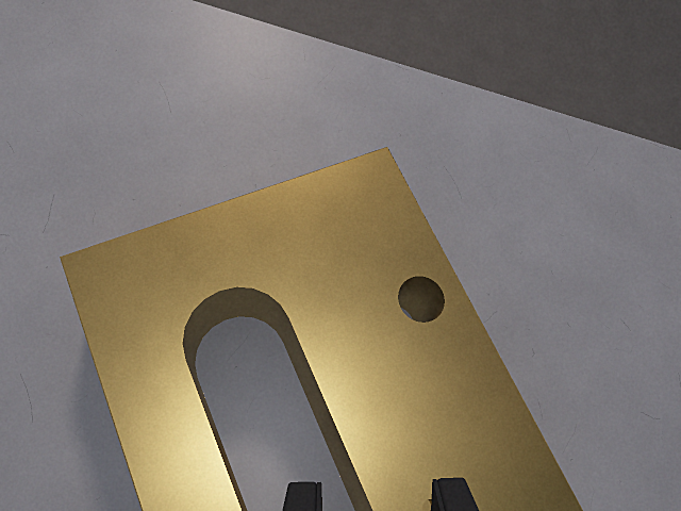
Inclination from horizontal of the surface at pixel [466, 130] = 0 deg
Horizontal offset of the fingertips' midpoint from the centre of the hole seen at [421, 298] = 8 cm
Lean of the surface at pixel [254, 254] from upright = 90 deg
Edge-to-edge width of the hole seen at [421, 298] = 2 cm
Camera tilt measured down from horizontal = 68 deg
